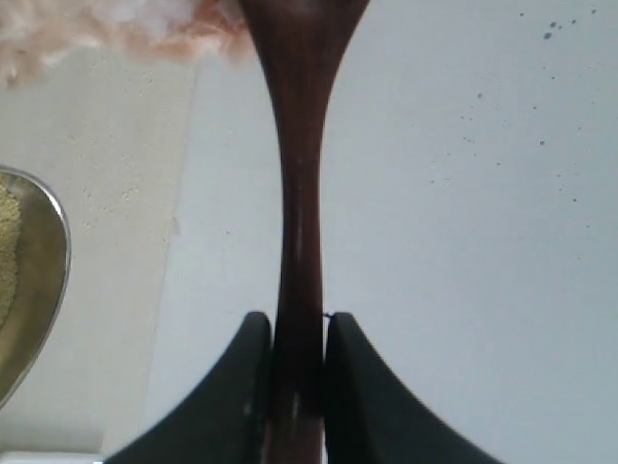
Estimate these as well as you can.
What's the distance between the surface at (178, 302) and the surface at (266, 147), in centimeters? approximately 22.6 centimeters
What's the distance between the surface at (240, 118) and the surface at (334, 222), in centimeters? approximately 14.8 centimeters
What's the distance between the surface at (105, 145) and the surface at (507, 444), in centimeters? approximately 50.2 centimeters
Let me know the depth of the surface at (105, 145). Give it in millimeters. approximately 398 millimeters
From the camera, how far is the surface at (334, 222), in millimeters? approximately 535 millimeters
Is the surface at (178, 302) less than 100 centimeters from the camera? yep
